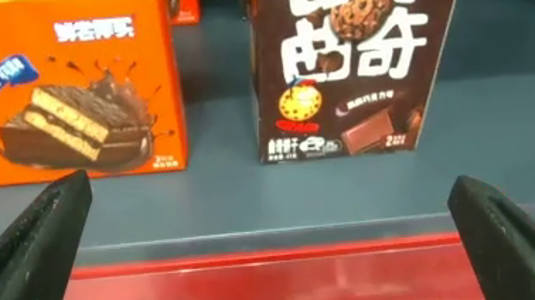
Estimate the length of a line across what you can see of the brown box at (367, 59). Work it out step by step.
Real size ~ 9.3 cm
Endpoints: (252, 59), (439, 59)
Apparent size = 439 - 252 = 187 px
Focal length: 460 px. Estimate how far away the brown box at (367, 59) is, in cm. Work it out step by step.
Depth = focal length * real size / apparent size = 460 * 9.3 / 187 = 22.9 cm
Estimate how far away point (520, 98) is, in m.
0.30
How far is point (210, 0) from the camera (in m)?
0.43
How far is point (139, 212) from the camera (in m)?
0.25
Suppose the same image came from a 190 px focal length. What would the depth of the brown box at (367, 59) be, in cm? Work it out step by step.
Depth = focal length * real size / apparent size = 190 * 9.3 / 187 = 9.4 cm
